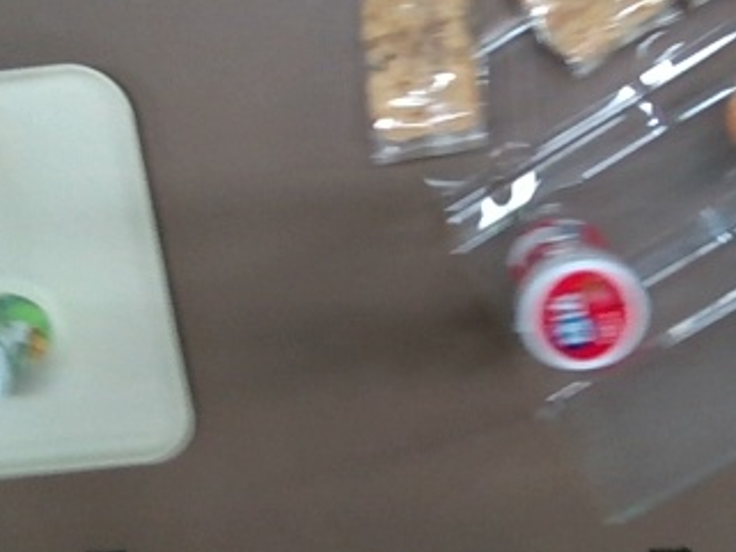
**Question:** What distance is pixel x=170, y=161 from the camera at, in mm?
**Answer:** ~569 mm

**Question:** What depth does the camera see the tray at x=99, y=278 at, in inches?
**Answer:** ~23.4 in

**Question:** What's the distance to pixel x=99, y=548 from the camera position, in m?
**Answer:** ~0.656 m

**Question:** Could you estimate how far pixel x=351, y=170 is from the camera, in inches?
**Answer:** ~22.1 in

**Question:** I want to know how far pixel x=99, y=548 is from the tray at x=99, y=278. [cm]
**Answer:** ~20.5 cm

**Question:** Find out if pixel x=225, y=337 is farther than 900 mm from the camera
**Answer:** no

